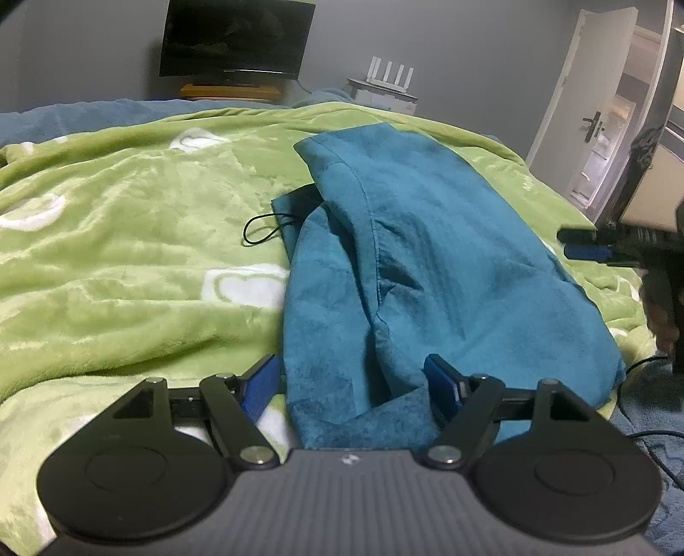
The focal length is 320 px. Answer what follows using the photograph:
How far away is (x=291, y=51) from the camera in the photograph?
141.6 centimetres

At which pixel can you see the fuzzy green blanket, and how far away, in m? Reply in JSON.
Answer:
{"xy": [128, 265], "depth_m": 0.241}

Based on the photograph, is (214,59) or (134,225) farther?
(214,59)

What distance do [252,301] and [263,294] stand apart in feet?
0.046

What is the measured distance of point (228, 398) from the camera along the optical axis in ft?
0.286

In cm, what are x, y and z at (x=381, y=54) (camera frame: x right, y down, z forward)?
(18.6, -153.8, 169.3)

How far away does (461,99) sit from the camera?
2.037 meters

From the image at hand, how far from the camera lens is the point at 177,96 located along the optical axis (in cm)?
142.0

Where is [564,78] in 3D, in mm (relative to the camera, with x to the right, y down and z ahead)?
(1954, -1936, 1983)

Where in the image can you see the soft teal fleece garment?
(427, 265)

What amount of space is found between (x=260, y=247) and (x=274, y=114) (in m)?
0.438

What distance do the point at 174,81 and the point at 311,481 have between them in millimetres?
2085

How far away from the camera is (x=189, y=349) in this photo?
0.657ft

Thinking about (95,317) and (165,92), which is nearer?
(95,317)

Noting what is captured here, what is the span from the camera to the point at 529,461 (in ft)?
0.173

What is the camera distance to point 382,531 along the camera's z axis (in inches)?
1.60

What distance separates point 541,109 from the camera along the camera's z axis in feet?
7.334

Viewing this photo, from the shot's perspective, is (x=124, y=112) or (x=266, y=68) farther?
(x=266, y=68)

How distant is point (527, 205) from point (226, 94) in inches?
59.51
